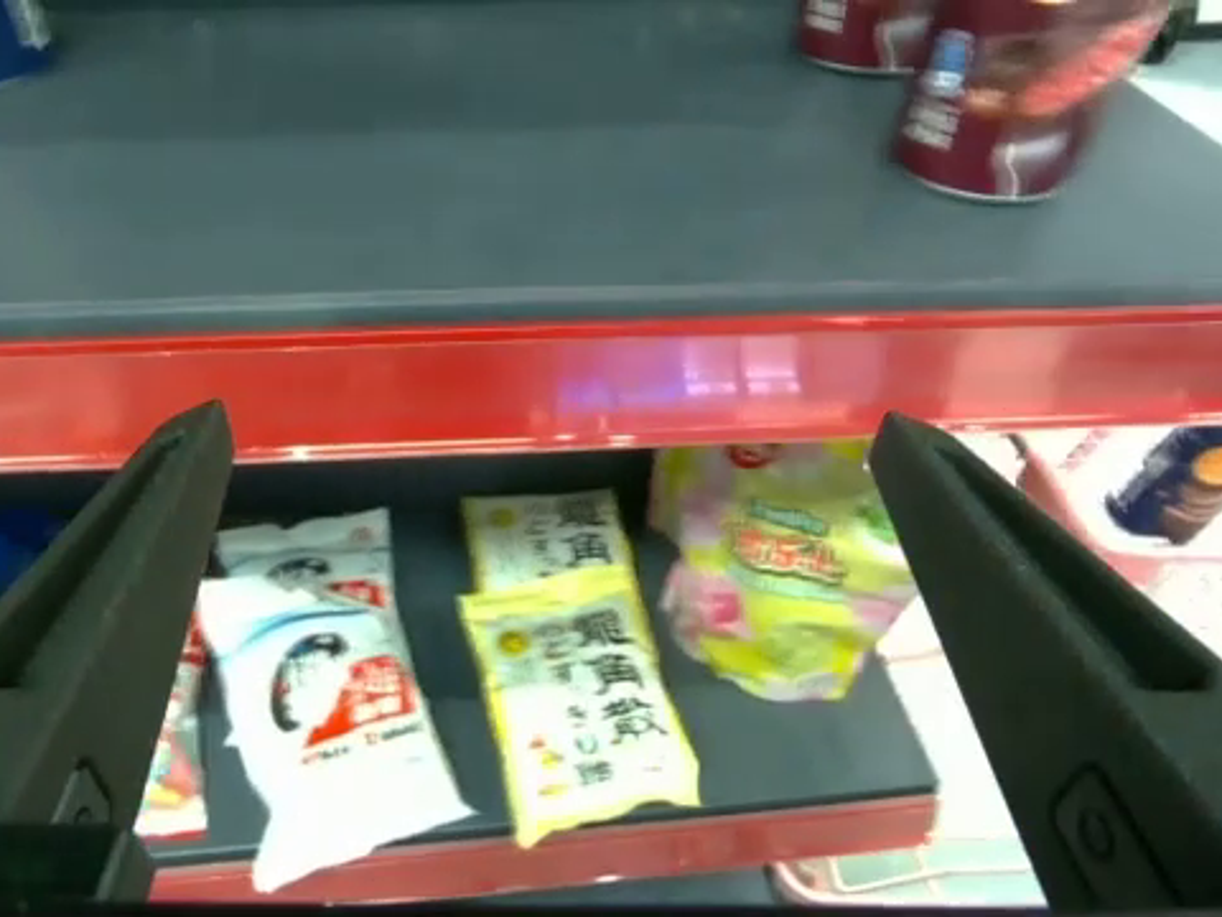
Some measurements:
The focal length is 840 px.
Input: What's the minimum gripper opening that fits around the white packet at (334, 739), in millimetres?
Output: roughly 124 mm
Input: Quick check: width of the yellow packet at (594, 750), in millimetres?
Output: roughly 122 mm
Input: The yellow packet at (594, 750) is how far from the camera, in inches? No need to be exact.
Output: roughly 22 in
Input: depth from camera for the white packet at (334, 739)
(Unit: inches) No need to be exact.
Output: roughly 21 in
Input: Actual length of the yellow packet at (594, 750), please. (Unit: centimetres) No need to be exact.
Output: roughly 18 cm
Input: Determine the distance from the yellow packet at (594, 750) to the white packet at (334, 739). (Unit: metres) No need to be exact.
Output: roughly 0.17 m
